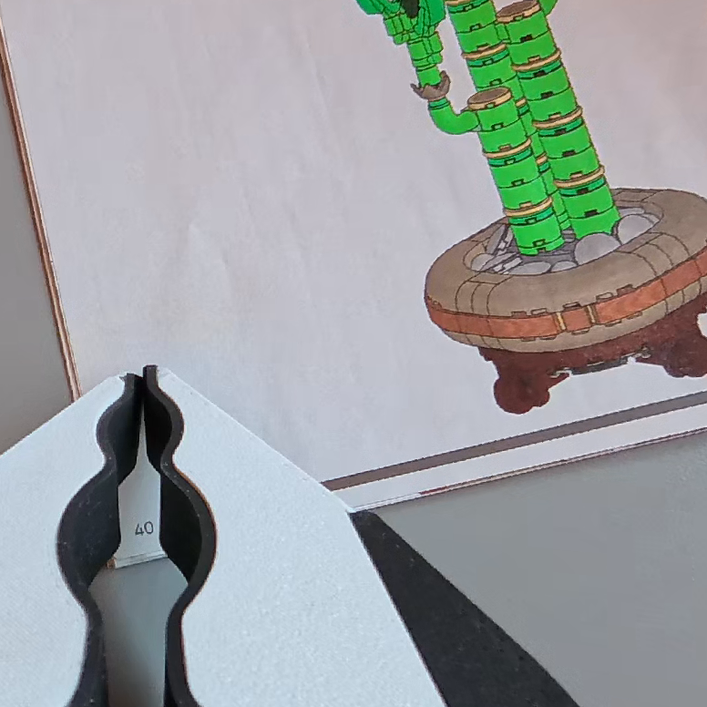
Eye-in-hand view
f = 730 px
I'd like the distance from the camera to the open instruction book at 220,62. Maybe 17.3 cm.
How far away does the spot at 121,210 sit from the point where this was shot? Looks like 16.0 cm.
Find the depth of the spot at 296,109. Close to 17.1 cm.
Give the depth of the spot at 460,279 relative to the camera. 16.4 cm from the camera.
Of the two, the spot at 86,670 and the spot at 346,66, which is closest to the camera? Going with the spot at 86,670.
